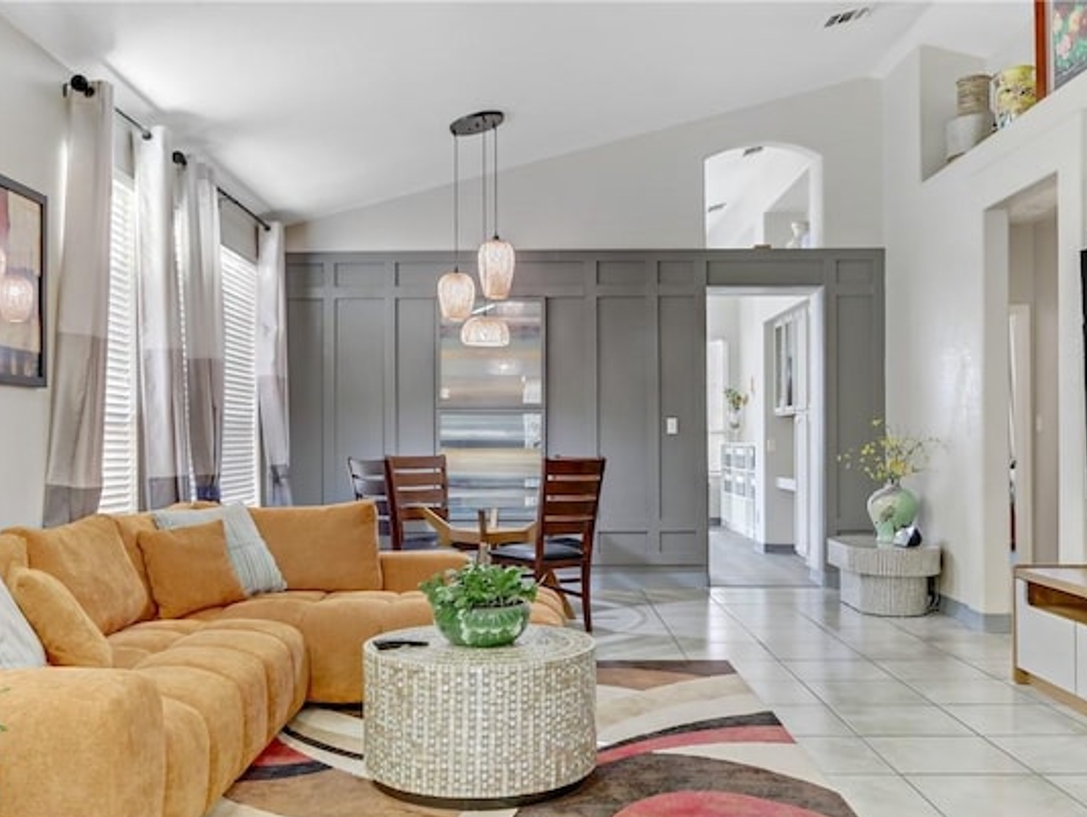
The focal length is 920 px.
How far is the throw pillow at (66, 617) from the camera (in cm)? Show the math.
Endpoints: (10, 571), (112, 665)
Actual size ≈ 38.5 cm
Size in pixels = √((112 - 10)² + (665 - 571)²) = 139 px
Distance = focal length · actual size / size in pixels = 920 · 38.5 / 139 = 254.8 cm
